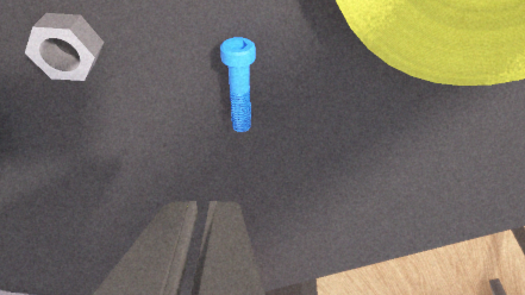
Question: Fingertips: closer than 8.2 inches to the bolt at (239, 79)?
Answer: Yes.

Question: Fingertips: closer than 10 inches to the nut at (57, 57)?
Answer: Yes.

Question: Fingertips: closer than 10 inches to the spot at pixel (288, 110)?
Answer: Yes.

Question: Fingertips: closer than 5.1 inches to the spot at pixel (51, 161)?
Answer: No.

